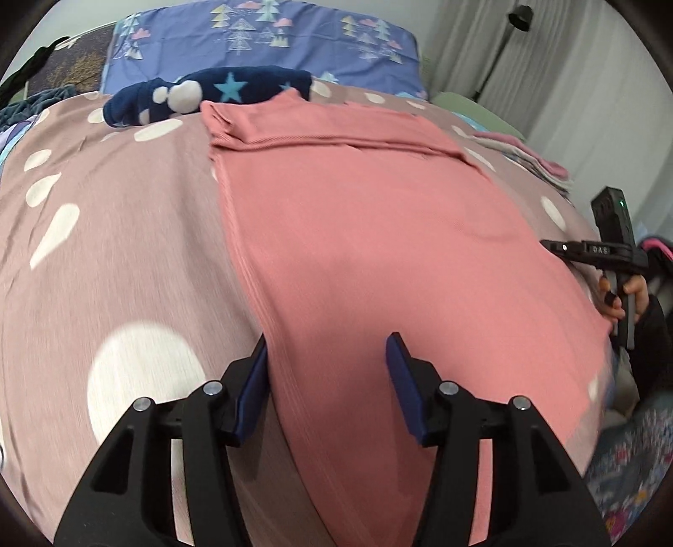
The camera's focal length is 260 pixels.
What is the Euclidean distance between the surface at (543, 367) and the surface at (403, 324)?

117 millimeters

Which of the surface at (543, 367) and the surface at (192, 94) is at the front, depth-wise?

the surface at (543, 367)

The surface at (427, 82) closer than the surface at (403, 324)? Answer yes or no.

no

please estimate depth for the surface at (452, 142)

367 millimeters

